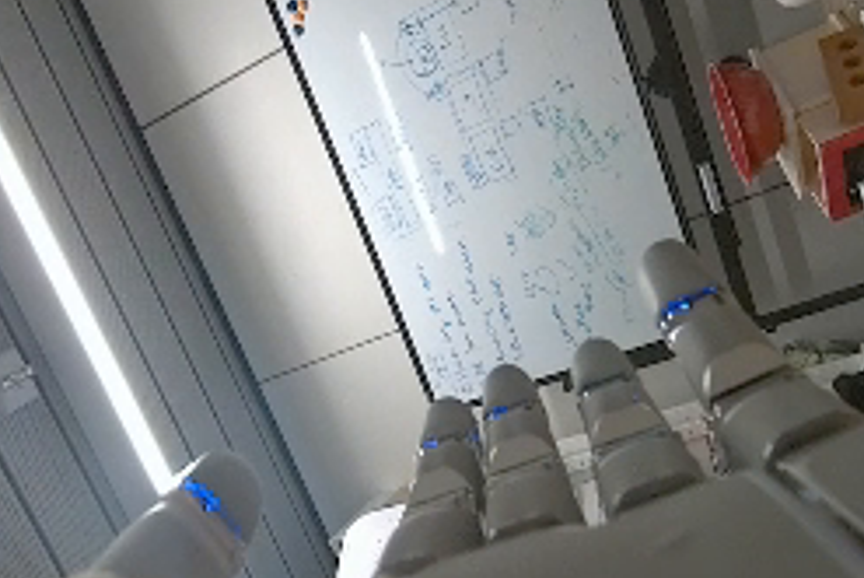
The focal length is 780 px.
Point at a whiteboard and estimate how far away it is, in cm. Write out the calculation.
Location: (445, 26)
Endpoints: (348, 189), (630, 74)
Size in the image = sqrt((630 - 348)^2 + (189 - 74)^2) = 305 px
Physical size ≈ 75.0 cm
Depth = focal length * physical size / size in the image = 780 * 75.0 / 305 = 191.8 cm
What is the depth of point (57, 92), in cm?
224.1
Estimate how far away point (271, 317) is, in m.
2.61
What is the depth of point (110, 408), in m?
1.89
